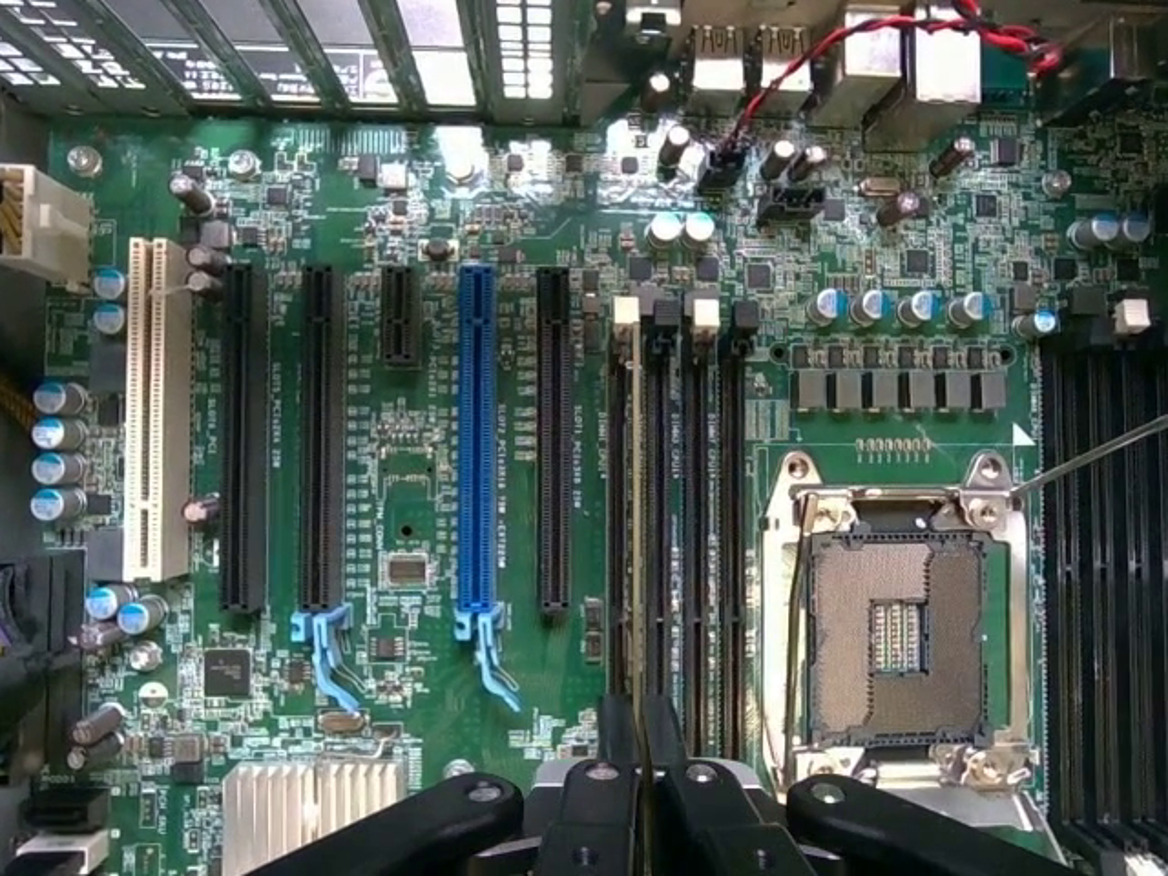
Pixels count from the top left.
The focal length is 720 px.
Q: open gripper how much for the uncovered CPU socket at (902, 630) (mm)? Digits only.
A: 77
